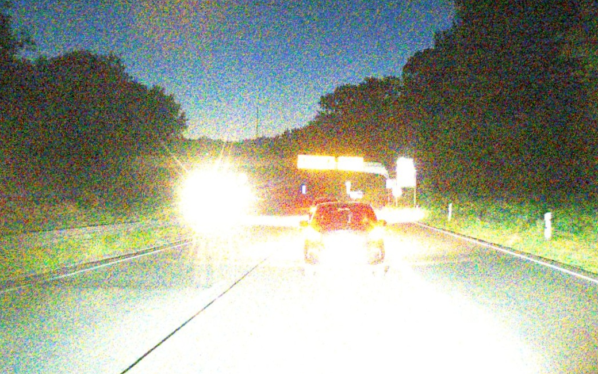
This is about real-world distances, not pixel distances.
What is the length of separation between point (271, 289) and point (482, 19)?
77.8ft

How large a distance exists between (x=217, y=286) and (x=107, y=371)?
841cm

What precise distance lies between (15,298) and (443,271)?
880 centimetres

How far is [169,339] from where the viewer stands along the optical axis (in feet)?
34.4

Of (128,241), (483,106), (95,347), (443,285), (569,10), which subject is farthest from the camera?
(483,106)

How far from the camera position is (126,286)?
17516mm

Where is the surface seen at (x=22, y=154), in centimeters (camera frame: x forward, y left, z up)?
(7507, 2172, 242)

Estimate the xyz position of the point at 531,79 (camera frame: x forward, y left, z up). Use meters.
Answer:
(38.30, -9.69, 4.31)

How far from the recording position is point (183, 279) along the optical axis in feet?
60.9

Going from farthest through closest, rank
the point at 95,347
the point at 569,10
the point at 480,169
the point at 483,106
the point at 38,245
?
the point at 480,169 → the point at 483,106 → the point at 569,10 → the point at 38,245 → the point at 95,347

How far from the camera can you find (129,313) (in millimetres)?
13134

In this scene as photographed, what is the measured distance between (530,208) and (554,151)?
2.84 metres

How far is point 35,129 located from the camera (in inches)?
2966

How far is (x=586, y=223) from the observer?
2899cm

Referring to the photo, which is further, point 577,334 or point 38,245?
point 38,245

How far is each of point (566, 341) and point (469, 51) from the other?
103ft

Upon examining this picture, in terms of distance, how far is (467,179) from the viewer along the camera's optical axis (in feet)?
198

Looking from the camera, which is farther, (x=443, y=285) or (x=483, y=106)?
(x=483, y=106)

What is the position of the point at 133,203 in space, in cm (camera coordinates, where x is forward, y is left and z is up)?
(3712, 649, -62)

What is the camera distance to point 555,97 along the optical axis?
37031 mm

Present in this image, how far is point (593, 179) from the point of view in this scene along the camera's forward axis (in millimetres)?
32303

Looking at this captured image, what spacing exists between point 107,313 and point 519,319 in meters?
5.61

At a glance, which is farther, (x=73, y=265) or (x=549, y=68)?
(x=549, y=68)
